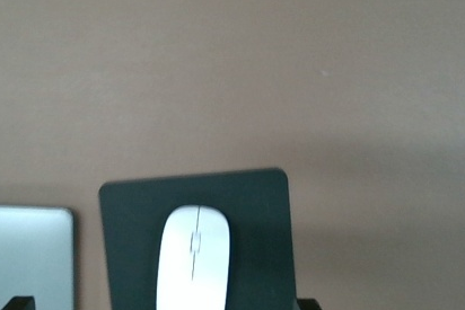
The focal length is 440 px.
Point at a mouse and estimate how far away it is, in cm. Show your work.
Location: (192, 281)
Edges: (158, 270), (227, 276)
Size in the image = √((227 − 158)² + (276 − 270)²) = 69 px
True size ≈ 5.7 cm
Depth = focal length × true size ÷ size in the image = 440 × 5.7 ÷ 69 = 36.3 cm
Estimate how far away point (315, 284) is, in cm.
37.4
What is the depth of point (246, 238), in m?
0.375
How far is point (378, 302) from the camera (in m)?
0.372
